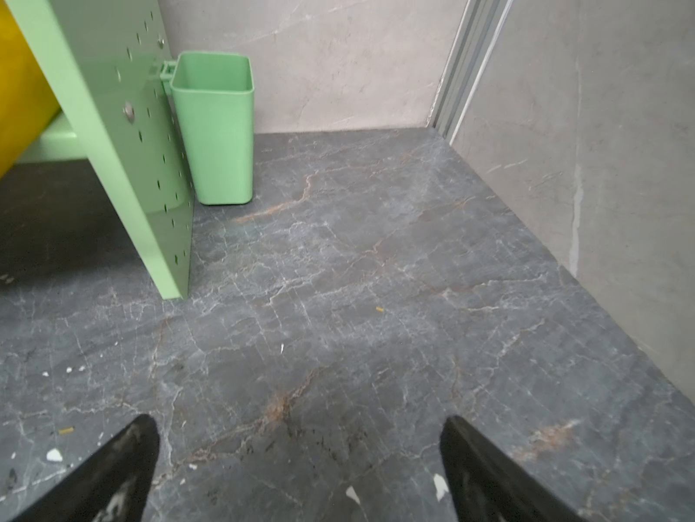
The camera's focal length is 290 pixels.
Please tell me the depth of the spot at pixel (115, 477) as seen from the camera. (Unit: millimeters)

It's about 63 mm away.

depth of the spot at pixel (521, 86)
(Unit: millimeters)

It's about 385 mm away.

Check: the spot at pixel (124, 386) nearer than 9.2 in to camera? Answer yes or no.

Yes

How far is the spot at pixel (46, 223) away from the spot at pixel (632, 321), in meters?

I'd say 0.546 m.

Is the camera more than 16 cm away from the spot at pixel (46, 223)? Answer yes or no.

Yes

